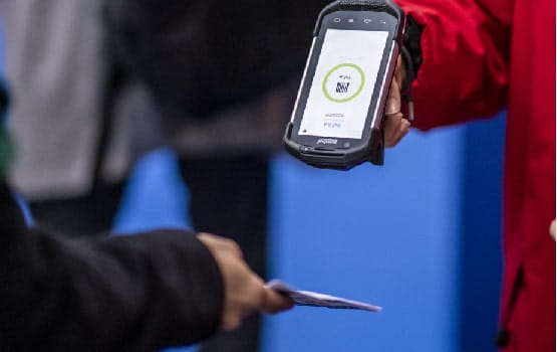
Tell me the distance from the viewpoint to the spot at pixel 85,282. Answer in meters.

Estimated at 1.583 m.

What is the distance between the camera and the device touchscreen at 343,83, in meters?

1.471 m from the camera.

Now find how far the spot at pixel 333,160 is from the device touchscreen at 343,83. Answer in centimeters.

It comes to 7.7 cm.

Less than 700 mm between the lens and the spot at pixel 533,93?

No.

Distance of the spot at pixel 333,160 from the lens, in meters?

Approximately 1.435 m.

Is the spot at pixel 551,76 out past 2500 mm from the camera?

No.

